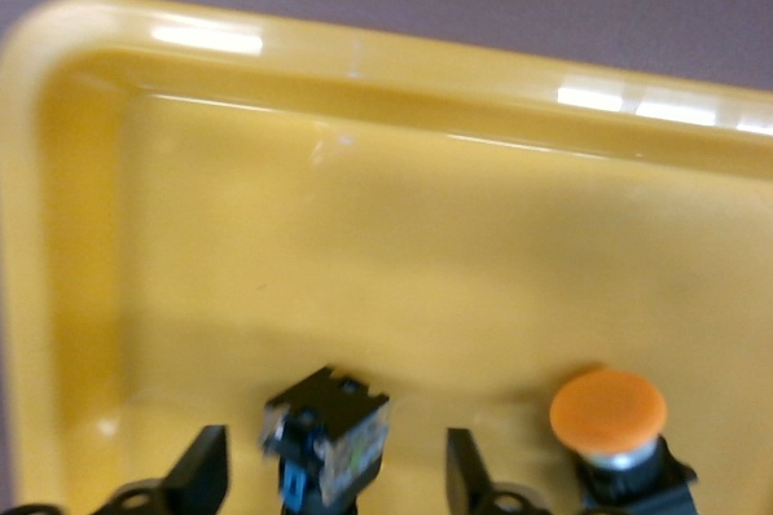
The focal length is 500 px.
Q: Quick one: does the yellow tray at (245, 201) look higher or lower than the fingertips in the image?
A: Higher.
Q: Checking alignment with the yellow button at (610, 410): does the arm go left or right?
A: Right.
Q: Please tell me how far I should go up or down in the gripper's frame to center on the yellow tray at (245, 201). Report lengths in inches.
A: 3.2 in up.
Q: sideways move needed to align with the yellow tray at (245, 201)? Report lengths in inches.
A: 1.3 in to the left.
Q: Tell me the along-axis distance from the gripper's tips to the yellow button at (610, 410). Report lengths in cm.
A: 1.4 cm.
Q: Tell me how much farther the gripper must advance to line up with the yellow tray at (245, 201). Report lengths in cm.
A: 1.9 cm.
